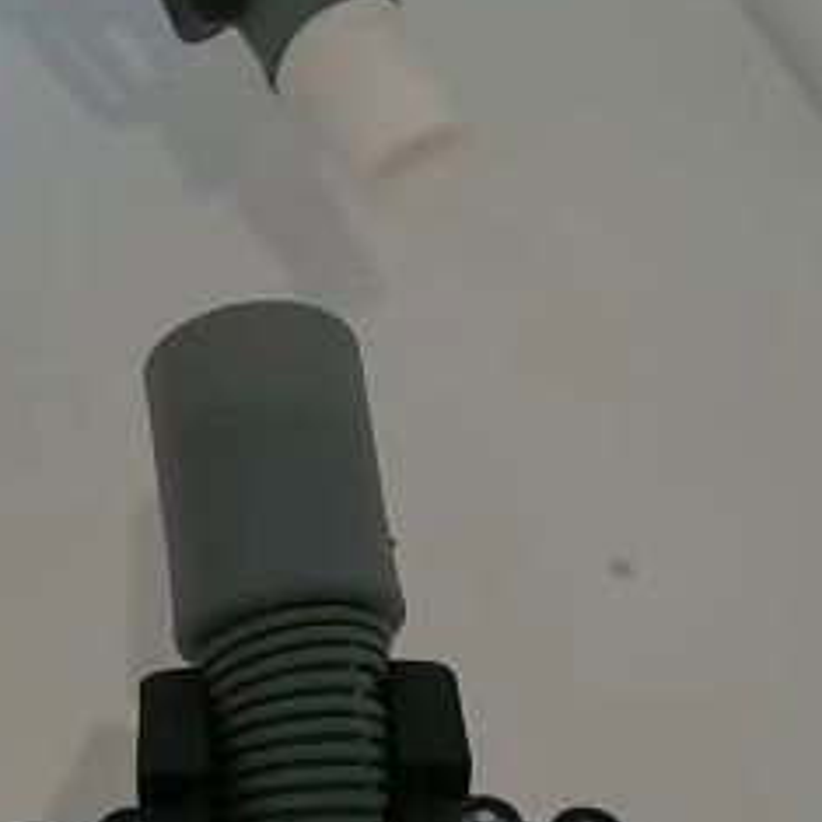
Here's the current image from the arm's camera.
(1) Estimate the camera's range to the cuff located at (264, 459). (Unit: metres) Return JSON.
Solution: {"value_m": 0.169}
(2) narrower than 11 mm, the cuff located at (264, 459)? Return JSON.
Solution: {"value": false}
